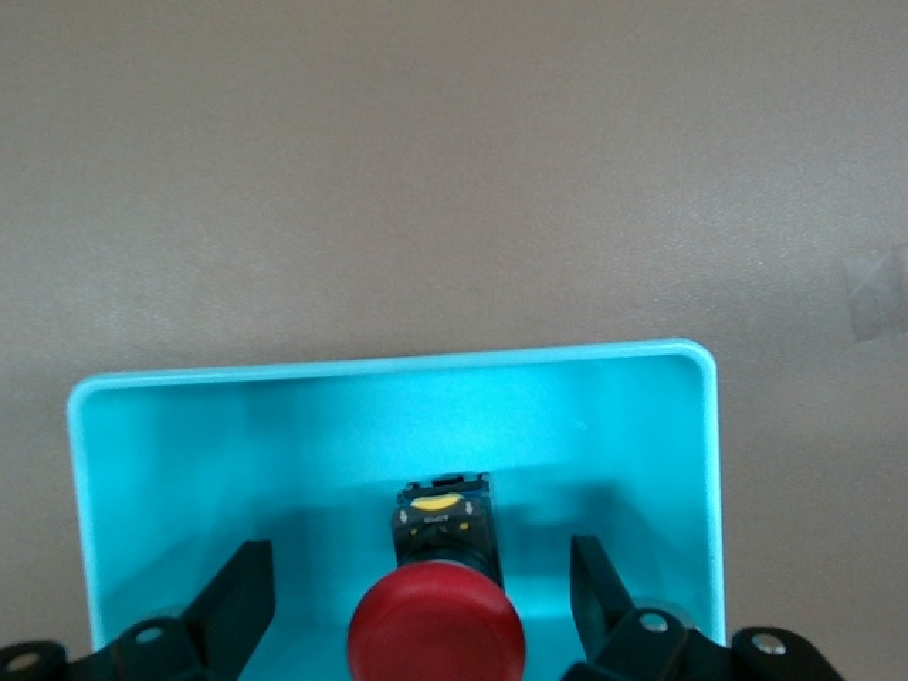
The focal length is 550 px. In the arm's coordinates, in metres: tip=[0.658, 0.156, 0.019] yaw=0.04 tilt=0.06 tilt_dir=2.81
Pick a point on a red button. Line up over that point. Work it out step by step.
Red button: pixel (437, 644)
Going straight down, the gripper lands at: (423, 554)
Offset right in the image: about 0.009 m
Offset up in the image: about 0.004 m
Image right, in the arm's axes = (cos(yaw), sin(yaw)) = (cos(0.04), sin(0.04)) = (0.999, 0.040)
Image up, in the arm's axes = (-sin(yaw), cos(yaw)) = (-0.040, 0.999)
Move = offset right * image right + offset up * image up = 0.009 * (0.999, 0.040) + 0.004 * (-0.040, 0.999) = (0.009, 0.004) m
New position = tip + move = (0.658, 0.156) + (0.009, 0.004) = (0.667, 0.160) m
Length of the move = sqrt(0.009^2 + 0.004^2) = 0.010 m
Already lined up (within 0.02 m)? 0.010 < 0.02, so yes
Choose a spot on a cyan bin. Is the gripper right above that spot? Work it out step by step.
Cyan bin: pixel (383, 426)
Going straight down, the gripper lands at: (423, 554)
Offset right in the image: about -0.017 m
Offset up in the image: about 0.034 m
Image right, in the arm's axes = (cos(yaw), sin(yaw)) = (cos(0.04), sin(0.04)) = (0.999, 0.040)
Image up, in the arm's axes = (-sin(yaw), cos(yaw)) = (-0.040, 0.999)
Move = offset right * image right + offset up * image up = -0.017 * (0.999, 0.040) + 0.034 * (-0.040, 0.999) = (-0.018, 0.033) m
New position = tip + move = (0.658, 0.156) + (-0.018, 0.033) = (0.640, 0.189) m
Length of the move = sqrt((-0.018)^2 + 0.033^2) = 0.038 m
Lined up (within 0.02 m)? 0.038 >= 0.02, so no
